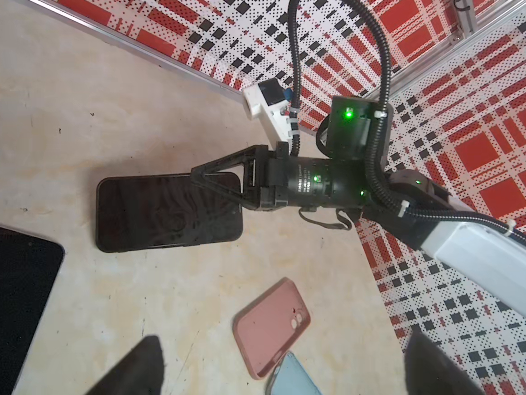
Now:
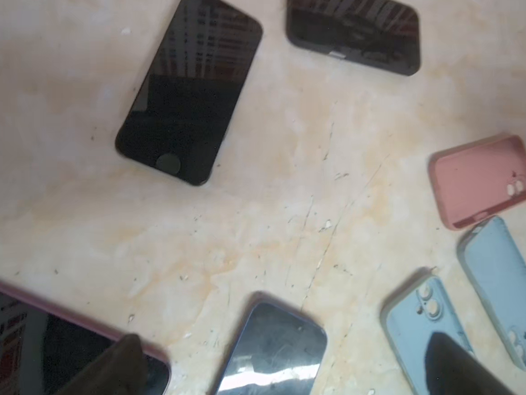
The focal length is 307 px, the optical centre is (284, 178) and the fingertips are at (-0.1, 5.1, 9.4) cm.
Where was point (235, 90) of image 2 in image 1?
[31, 320]
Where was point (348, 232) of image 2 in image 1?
out of view
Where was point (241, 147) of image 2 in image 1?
[37, 385]
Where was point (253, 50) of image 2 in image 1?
[53, 271]
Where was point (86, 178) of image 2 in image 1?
out of view
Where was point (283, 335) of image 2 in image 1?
out of view
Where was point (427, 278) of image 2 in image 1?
out of view
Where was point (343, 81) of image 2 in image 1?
[150, 276]
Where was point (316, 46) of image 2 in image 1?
[122, 251]
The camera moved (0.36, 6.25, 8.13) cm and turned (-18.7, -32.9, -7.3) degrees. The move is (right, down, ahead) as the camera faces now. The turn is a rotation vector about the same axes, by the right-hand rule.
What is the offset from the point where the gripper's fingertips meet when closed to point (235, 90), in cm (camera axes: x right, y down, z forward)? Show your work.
Same point in image 1: (31, 320)
Lens distortion: small, but non-square pixels can throw off triangulation
Depth by eye: about 25.4 cm
Right of the camera: about -4.0 cm
Down from the camera: about -6.9 cm
From the fingertips = (right, down, depth) - fingertips = (-4.0, -6.9, 25.4) - (-0.1, 5.1, 9.4) = (-3.9, -12.0, 16.0) cm
Between the fingers? no
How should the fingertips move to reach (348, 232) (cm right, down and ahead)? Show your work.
Same point in image 1: out of view, so can't triangulate
Depth by eye: about 28.2 cm
Right of the camera: about 5.8 cm
Down from the camera: about 4.6 cm
From the fingertips = (right, down, depth) - fingertips = (5.8, 4.6, 28.2) - (-0.1, 5.1, 9.4) = (5.9, -0.5, 18.8) cm
Between the fingers? no
